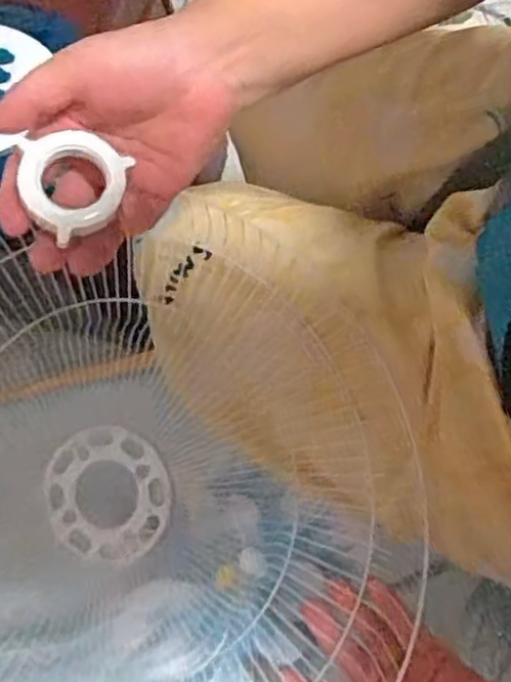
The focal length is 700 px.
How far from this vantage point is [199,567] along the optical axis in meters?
0.582

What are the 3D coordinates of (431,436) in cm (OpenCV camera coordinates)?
(10.7, 5.6, 43.2)

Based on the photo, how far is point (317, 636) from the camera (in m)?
0.481

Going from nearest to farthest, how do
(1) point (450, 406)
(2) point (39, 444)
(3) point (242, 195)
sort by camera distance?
(1) point (450, 406)
(3) point (242, 195)
(2) point (39, 444)

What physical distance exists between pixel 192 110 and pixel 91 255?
8.4 cm

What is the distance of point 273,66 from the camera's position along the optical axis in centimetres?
33.1

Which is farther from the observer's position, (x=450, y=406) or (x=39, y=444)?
(x=39, y=444)

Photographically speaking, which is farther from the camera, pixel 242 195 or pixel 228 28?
pixel 242 195

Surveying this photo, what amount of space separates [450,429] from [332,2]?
25.4 centimetres

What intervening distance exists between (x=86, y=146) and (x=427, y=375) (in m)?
0.238

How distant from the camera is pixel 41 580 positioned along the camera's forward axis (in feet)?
1.939

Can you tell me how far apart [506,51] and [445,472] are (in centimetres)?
29.8

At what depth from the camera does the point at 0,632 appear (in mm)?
579

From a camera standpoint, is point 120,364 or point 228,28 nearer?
point 228,28

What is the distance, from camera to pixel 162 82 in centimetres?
31.7

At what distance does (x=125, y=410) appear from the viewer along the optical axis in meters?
0.619

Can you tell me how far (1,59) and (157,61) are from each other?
11.52 inches

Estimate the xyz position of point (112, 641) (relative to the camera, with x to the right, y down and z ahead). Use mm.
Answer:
(-105, 219, 571)

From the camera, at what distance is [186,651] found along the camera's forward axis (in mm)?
563

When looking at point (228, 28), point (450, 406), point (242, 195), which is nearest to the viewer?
point (228, 28)

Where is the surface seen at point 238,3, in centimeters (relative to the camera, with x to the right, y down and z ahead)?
(-0.9, -16.1, 31.7)

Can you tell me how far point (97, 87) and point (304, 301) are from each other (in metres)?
0.194

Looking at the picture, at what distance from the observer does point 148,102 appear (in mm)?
323
